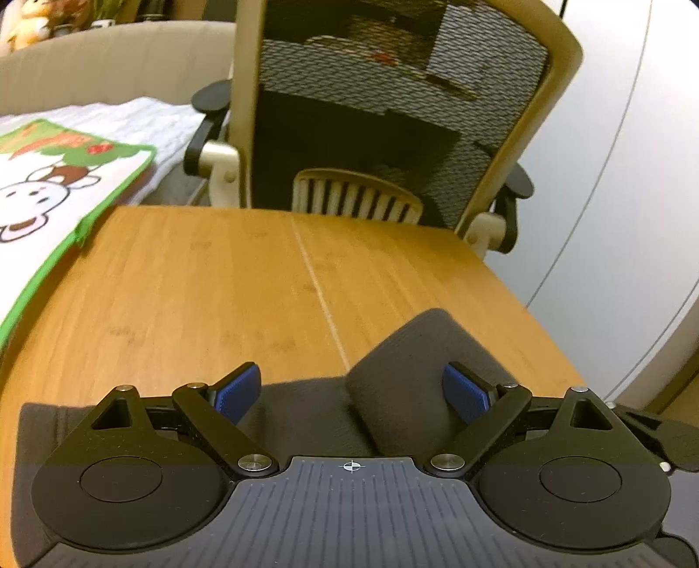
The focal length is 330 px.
[INFO] measured depth of the spot at (539,232): 832 millimeters
[INFO] the spot at (441,252) range from camera: 435 millimeters
[INFO] distance from camera to the spot at (90,391): 149 millimeters
[INFO] dist the spot at (299,180) to the spot at (420,435): 407 millimeters
[INFO] the spot at (299,180) depth: 457 millimeters
